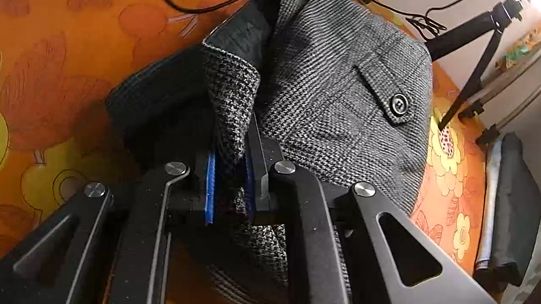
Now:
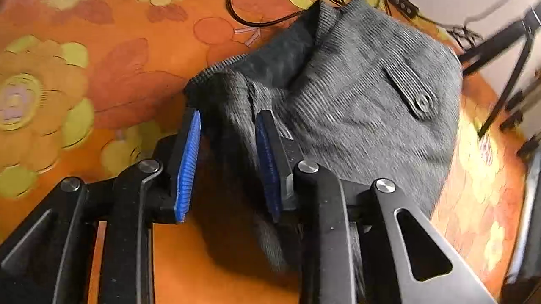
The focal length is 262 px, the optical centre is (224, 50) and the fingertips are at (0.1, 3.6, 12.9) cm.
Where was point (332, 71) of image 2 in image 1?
[302, 72]
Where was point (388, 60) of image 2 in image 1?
[361, 56]
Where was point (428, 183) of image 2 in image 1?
[405, 196]
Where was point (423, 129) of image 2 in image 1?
[397, 135]
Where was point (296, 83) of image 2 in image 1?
[263, 95]
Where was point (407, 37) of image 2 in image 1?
[379, 29]
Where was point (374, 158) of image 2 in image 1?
[349, 172]
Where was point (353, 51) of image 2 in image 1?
[322, 46]
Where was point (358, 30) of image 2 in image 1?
[327, 20]
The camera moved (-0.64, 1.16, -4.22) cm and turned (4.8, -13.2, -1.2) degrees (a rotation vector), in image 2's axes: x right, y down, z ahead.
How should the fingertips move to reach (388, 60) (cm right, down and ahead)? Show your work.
Same point in image 1: (361, 56)
Lens distortion: too large to triangulate
Depth ≈ 19.6 cm
Right of the camera ≈ 14.4 cm
Down from the camera ≈ 0.9 cm
Offset = (right, down, depth) - fingertips = (14.4, 0.9, 19.6) - (0.1, 3.6, 12.9) = (14.3, -2.7, 6.7) cm
Between the fingers? no
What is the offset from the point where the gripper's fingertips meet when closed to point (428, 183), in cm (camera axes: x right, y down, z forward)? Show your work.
Same point in image 1: (405, 196)
Lens distortion: too large to triangulate
Depth ≈ 12.8 cm
Right of the camera ≈ 15.0 cm
Down from the camera ≈ 9.8 cm
Offset = (right, down, depth) - fingertips = (15.0, 9.8, 12.8) - (0.1, 3.6, 12.9) = (14.9, 6.2, -0.1) cm
Between the fingers? no
